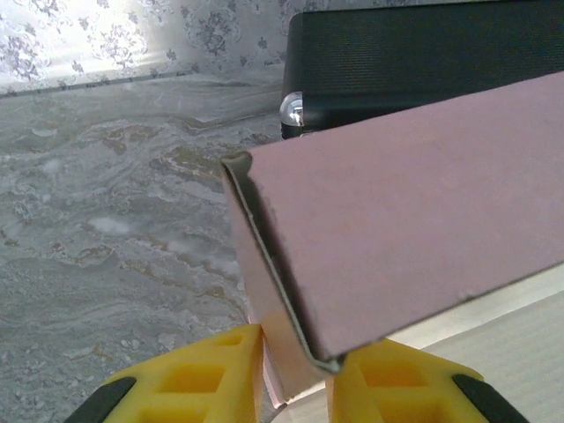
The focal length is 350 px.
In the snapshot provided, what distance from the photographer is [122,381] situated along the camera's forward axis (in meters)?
0.063

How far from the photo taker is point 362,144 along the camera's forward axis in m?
0.078

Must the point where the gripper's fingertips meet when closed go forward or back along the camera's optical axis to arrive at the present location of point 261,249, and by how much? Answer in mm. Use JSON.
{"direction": "back", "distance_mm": 28}

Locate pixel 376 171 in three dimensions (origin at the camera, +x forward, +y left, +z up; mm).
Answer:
(73, -19, 9)

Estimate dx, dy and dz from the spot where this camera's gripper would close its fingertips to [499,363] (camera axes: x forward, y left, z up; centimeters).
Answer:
(5.8, -9.3, -3.2)

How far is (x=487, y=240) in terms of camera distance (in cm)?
6.4

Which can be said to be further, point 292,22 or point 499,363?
point 292,22

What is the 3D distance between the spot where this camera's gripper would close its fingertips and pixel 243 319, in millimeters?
89

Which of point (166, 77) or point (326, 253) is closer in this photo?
point (326, 253)

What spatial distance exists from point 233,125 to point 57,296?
7.75 inches

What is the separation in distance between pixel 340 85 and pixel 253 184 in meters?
0.170

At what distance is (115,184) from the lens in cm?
26.7

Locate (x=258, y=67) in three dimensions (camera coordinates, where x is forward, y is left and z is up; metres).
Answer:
(0.421, 0.034, 0.177)

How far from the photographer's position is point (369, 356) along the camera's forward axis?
2.79 inches

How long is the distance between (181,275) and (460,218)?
0.165 m

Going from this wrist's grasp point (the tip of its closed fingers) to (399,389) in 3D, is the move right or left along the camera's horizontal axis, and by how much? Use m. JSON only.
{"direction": "right", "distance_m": 0.018}

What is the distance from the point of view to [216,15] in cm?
41.1

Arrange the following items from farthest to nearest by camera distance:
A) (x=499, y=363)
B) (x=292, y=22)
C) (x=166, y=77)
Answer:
(x=166, y=77) > (x=292, y=22) > (x=499, y=363)

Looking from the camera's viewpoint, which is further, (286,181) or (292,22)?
(292,22)

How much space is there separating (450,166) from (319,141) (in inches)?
1.15

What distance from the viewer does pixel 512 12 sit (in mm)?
294

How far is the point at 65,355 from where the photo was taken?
0.168 metres

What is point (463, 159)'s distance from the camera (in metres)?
0.076

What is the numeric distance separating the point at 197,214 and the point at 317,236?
184mm

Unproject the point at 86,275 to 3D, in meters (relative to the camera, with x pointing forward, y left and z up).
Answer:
(0.204, 0.118, -0.038)

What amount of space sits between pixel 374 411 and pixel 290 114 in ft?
0.588

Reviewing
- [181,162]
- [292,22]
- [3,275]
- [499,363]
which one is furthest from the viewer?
[292,22]
